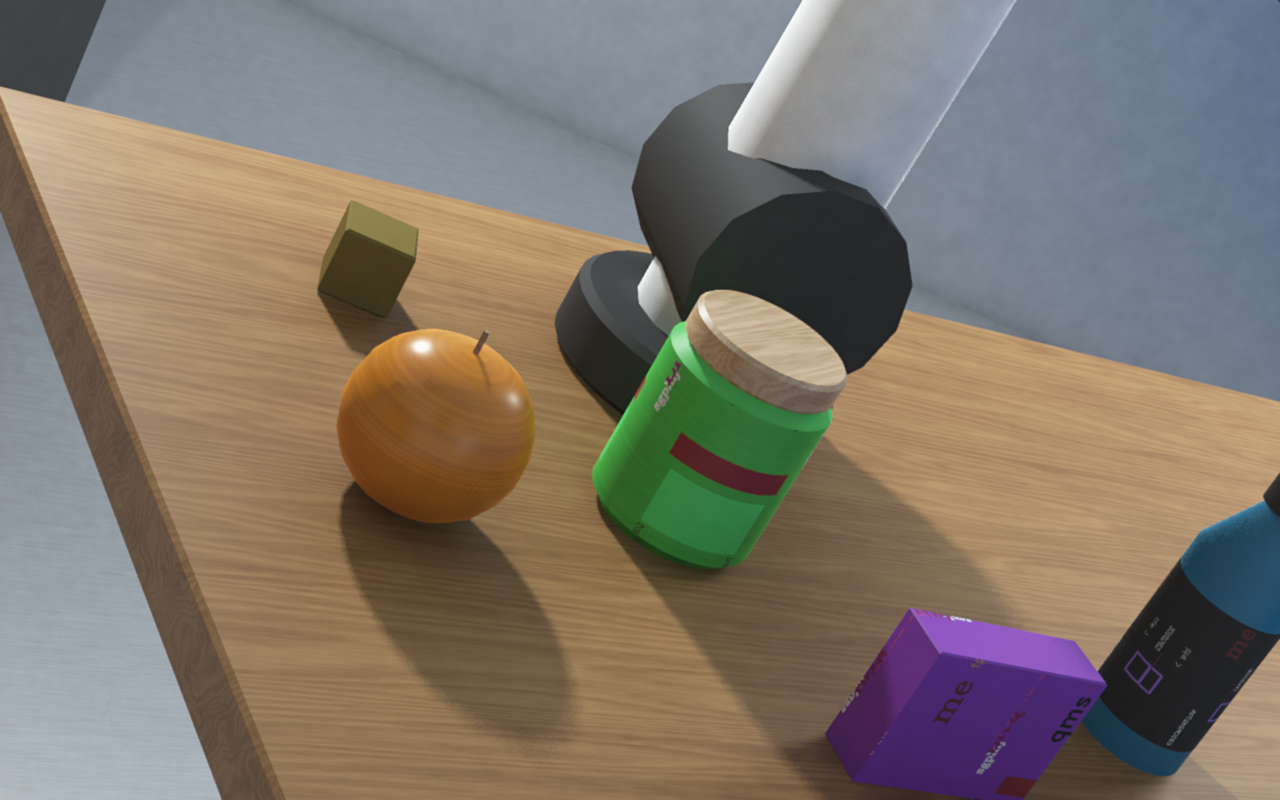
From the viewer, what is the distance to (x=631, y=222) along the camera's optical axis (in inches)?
148.47

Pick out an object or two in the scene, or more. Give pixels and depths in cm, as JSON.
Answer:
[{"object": "box", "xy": [963, 708], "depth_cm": 81.4}]

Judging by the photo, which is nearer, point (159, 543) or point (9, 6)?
point (159, 543)

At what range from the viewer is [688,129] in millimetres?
1010

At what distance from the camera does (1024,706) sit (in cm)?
82.6

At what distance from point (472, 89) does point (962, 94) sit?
0.935 m

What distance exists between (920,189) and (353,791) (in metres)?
3.564

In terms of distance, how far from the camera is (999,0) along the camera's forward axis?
36.64 inches

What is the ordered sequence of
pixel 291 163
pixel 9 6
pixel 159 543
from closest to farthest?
pixel 159 543, pixel 291 163, pixel 9 6

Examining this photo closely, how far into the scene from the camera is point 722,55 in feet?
13.038

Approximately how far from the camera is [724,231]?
93.8 centimetres

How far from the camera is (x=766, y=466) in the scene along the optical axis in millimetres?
871

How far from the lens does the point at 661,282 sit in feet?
3.300

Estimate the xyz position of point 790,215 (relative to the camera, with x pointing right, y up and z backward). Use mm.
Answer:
(67, 82, -941)

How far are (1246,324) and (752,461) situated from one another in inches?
144.36

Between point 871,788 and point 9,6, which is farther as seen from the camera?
point 9,6

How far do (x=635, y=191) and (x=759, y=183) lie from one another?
0.361 feet

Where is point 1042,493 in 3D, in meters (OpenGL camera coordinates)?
(0.221, -0.051, -1.162)
